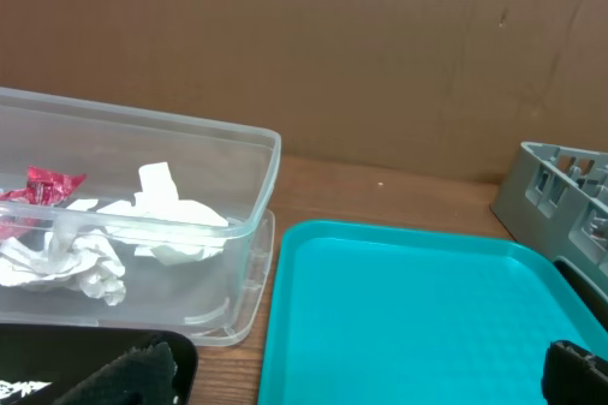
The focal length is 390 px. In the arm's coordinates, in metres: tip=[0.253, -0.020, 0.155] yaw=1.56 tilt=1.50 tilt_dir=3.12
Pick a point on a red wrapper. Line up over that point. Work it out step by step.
Red wrapper: pixel (52, 186)
Going straight down, the gripper lands: below the image
Offset right in the image ~ -0.258 m
Offset up in the image ~ 0.248 m
Image right, in the arm's axes = (cos(yaw), sin(yaw)) = (cos(1.56), sin(1.56)) = (0.011, 1.000)
Image up, in the arm's axes = (-sin(yaw), cos(yaw)) = (-1.000, 0.011)
Move = offset right * image right + offset up * image up = -0.258 * (0.011, 1.000) + 0.248 * (-1.000, 0.011) = (-0.251, -0.255) m
Goal = tip + move = (0.253, -0.020) + (-0.251, -0.255) = (0.002, -0.275) m
Distance to move = sqrt((-0.251)**2 + (-0.255)**2) = 0.358 m
Lined up before moving (within 0.02 m)? 0.358 >= 0.02, so no
